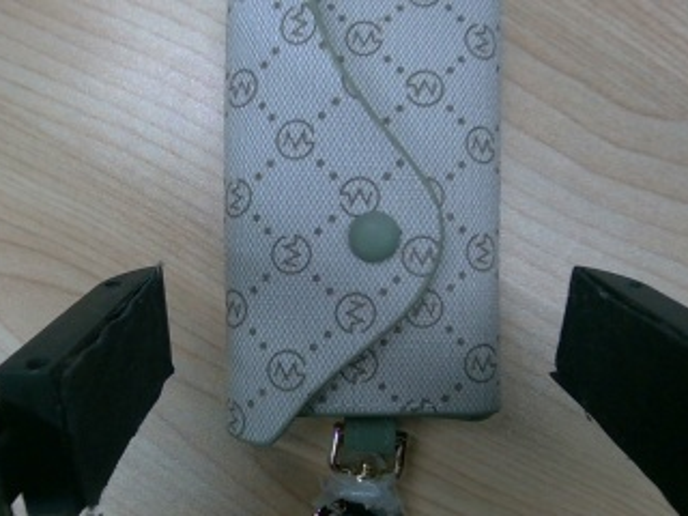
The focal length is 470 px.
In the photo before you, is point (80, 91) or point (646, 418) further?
point (80, 91)

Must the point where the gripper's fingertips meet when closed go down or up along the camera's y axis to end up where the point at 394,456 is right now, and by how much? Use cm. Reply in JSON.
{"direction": "down", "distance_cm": 4.2}

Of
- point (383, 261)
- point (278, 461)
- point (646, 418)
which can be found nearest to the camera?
point (646, 418)

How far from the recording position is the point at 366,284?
9.8 cm

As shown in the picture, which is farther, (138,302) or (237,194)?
(237,194)

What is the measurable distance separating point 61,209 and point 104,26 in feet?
0.167

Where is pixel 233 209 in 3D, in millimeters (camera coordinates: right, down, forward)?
(-25, -11, 102)

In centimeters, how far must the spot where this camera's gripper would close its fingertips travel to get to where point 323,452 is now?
4.7

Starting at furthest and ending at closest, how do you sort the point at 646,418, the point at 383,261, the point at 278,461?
1. the point at 278,461
2. the point at 383,261
3. the point at 646,418

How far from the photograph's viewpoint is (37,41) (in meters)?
0.123

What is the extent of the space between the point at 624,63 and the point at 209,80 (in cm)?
11.0

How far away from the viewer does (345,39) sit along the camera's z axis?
107mm

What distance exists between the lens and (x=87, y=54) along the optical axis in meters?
0.123

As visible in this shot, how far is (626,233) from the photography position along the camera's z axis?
12.6 cm

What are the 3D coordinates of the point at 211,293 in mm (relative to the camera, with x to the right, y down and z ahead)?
(-35, 9, 124)

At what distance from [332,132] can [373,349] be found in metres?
0.047

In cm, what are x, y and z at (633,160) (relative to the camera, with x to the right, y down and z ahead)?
(7.6, -2.6, 12.6)

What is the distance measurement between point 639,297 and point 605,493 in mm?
75

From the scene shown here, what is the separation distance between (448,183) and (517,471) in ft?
0.256

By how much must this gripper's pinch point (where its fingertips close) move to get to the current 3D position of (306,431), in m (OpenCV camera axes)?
(-0.014, 0.039, 0.010)

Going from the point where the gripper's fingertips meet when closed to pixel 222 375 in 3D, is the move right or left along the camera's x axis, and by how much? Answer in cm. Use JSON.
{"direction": "left", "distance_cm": 3.6}

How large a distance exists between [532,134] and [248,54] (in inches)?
2.98

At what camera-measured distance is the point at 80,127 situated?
0.404ft

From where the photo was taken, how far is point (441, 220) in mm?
98

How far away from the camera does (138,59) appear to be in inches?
4.85

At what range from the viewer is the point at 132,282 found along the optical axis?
8.2cm

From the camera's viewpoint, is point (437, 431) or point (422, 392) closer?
point (422, 392)
